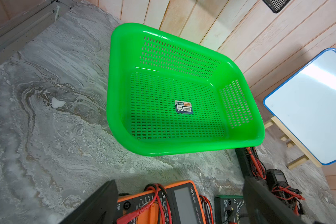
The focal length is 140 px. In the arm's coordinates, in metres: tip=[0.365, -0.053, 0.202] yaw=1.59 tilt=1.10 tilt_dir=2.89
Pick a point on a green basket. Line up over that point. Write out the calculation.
Green basket: at (120, 85)
Spot straight below the gripper: (134, 192)
Offset right in the image ≈ -0.058 m
Offset up in the image ≈ 0.137 m
Image right, in the arm's axes = (cos(yaw), sin(yaw)) = (cos(1.59), sin(1.59)) = (-0.019, 1.000)
Image up, in the arm's axes = (-sin(yaw), cos(yaw)) = (-1.000, -0.019)
Move = offset right * image right + offset up * image up = -0.058 * (-0.019, 1.000) + 0.137 * (-1.000, -0.019) = (-0.136, -0.061) m
New position = tip + move = (0.365, -0.053) + (-0.136, -0.061) = (0.229, -0.114) m
Length of the move = sqrt((-0.136)^2 + (-0.061)^2) = 0.149 m
Lined up before the move (within 0.02 m)? 0.149 >= 0.02, so no
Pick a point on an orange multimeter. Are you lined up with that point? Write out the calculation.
Orange multimeter: at (178, 206)
Spot straight below the gripper: (134, 192)
Offset right in the image ≈ 0.073 m
Offset up in the image ≈ -0.017 m
Image right, in the arm's axes = (cos(yaw), sin(yaw)) = (cos(1.59), sin(1.59)) = (-0.019, 1.000)
Image up, in the arm's axes = (-sin(yaw), cos(yaw)) = (-1.000, -0.019)
Move = offset right * image right + offset up * image up = 0.073 * (-0.019, 1.000) + (-0.017) * (-1.000, -0.019) = (0.016, 0.073) m
New position = tip + move = (0.365, -0.053) + (0.016, 0.073) = (0.381, 0.020) m
Length of the move = sqrt(0.016^2 + 0.073^2) = 0.075 m
Lined up (within 0.02 m)? 0.075 >= 0.02, so no
